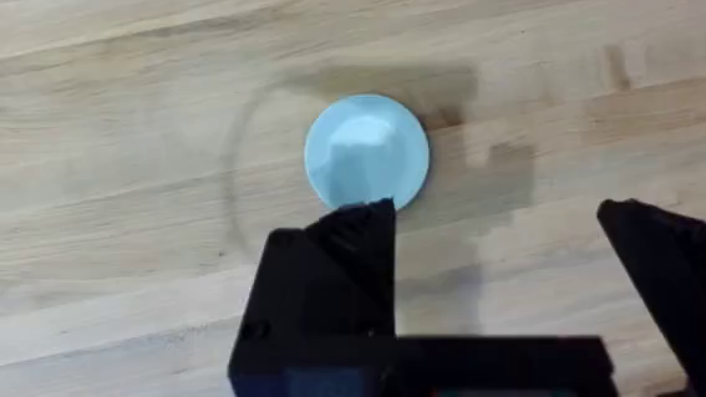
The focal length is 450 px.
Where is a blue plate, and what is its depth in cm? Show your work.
Location: (366, 143)
Edge pixels: (305, 151), (428, 151)
Apparent size = 428 - 305 = 123 px
Physical size ≈ 11.4 cm
Distance = focal length * physical size / apparent size = 450 * 11.4 / 123 = 41.7 cm
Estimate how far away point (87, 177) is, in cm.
41.7
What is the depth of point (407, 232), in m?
0.44
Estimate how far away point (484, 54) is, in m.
0.42
